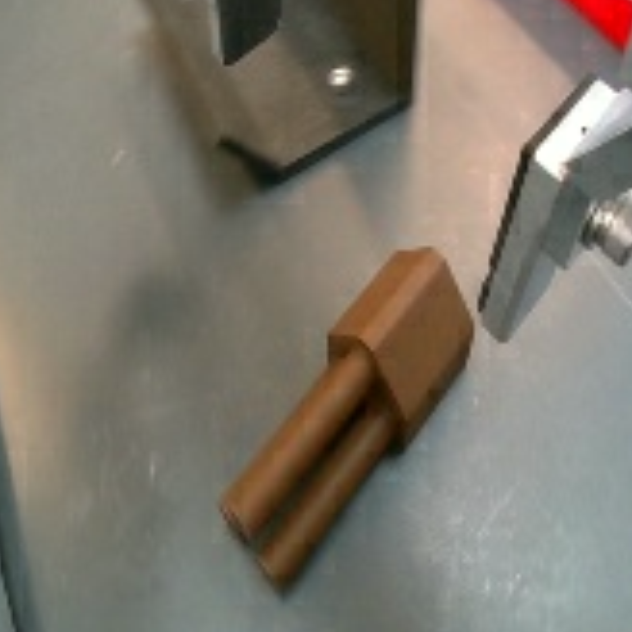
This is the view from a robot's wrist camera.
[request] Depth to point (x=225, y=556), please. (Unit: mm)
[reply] 217 mm
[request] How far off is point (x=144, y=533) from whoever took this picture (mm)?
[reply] 222 mm
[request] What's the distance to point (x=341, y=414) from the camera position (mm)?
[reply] 205 mm
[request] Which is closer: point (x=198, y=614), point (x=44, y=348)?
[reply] point (x=198, y=614)
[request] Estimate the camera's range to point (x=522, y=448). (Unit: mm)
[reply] 228 mm
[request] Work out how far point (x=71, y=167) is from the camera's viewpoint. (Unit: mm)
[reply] 302 mm
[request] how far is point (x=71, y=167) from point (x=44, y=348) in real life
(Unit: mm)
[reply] 80 mm
